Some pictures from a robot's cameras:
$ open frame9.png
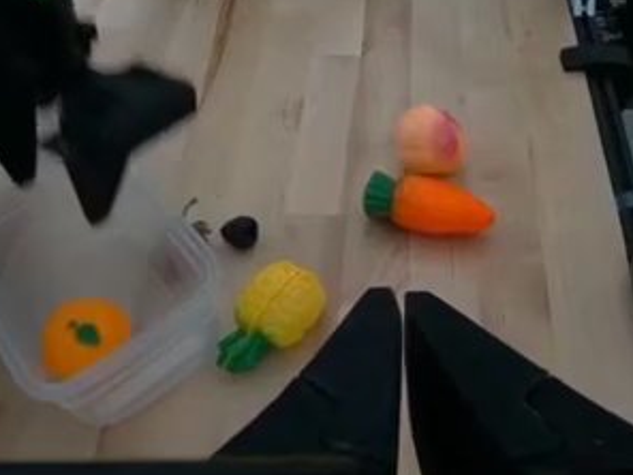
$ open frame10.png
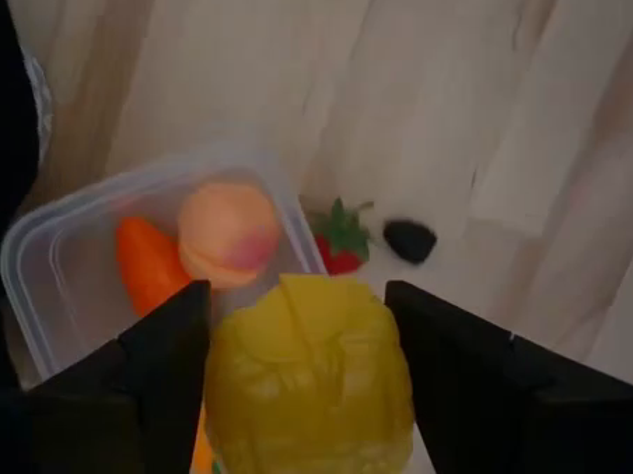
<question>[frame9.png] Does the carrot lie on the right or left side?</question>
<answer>right</answer>
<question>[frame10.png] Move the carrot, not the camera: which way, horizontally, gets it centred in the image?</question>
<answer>right</answer>
